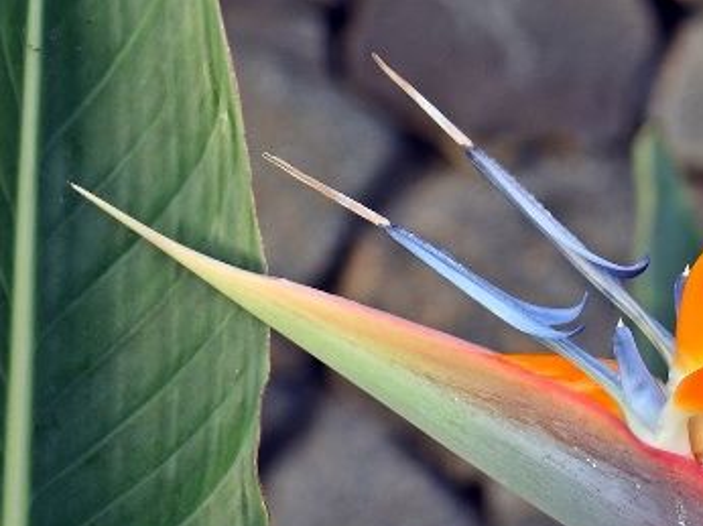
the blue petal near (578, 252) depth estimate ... 60.5 centimeters
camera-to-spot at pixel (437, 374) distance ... 57.0 centimeters
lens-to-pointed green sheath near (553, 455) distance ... 57.4 centimeters
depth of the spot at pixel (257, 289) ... 56.7 centimeters
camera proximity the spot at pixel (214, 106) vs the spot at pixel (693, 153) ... The spot at pixel (214, 106)
